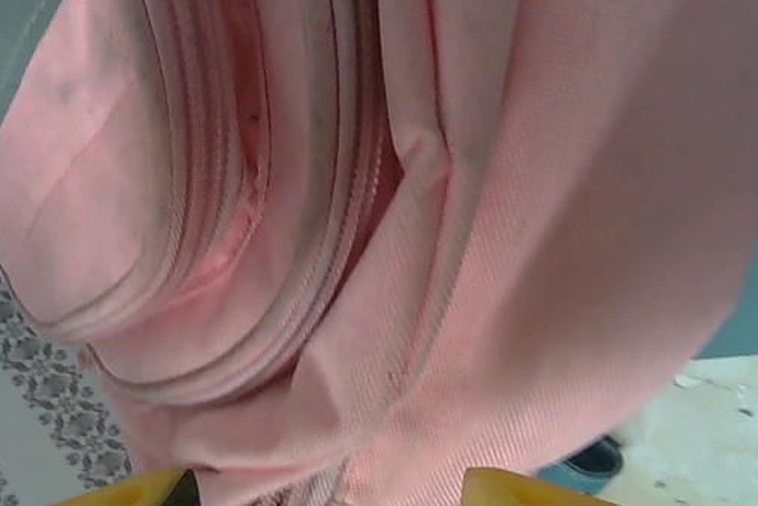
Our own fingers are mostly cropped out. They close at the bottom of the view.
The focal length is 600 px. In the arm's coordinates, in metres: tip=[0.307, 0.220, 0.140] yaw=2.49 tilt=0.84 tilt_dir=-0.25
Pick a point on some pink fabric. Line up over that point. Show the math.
Pink fabric: pixel (447, 204)
Spot straight below the gripper: (512, 320)
Gap right in the picture ≈ -0.016 m
Gap up in the picture ≈ 0.023 m
Picture right, in the arm's axes = (cos(yaw), sin(yaw)) = (cos(2.49), sin(2.49)) = (-0.795, 0.606)
Picture up, in the arm's axes = (-sin(yaw), cos(yaw)) = (-0.606, -0.795)
Move = gap right × picture right + gap up × picture up = -0.016 × (-0.795, 0.606) + 0.023 × (-0.606, -0.795) = (-0.001, -0.028) m
Goal = tip + move = (0.307, 0.220) + (-0.001, -0.028) = (0.306, 0.192) m
Distance to move = √((-0.001)² + (-0.028)²) = 0.028 m
Lined up already (within 0.02 m)? 0.028 ≥ 0.02, so no
